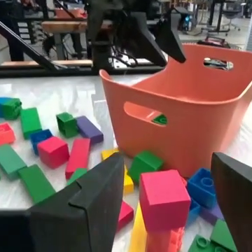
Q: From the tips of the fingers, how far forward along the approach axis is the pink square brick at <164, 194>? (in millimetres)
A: 34 millimetres
